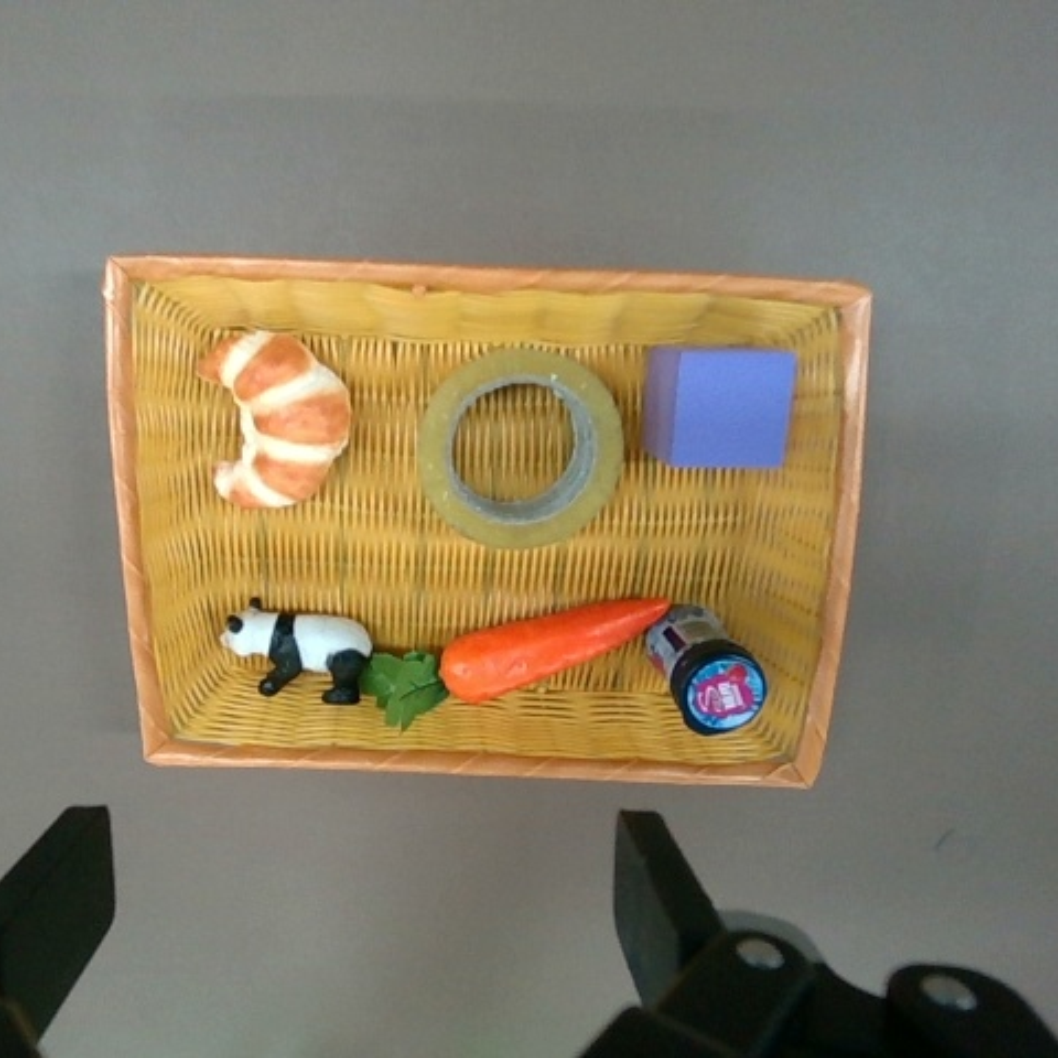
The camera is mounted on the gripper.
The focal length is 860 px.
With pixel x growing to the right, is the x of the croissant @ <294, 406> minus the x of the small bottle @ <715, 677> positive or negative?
negative
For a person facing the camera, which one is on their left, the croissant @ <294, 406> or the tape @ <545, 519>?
the tape
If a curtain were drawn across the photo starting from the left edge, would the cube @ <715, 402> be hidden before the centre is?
no
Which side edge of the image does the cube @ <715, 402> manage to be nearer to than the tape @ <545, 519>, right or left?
right
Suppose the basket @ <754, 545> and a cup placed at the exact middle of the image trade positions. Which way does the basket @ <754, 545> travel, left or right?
left
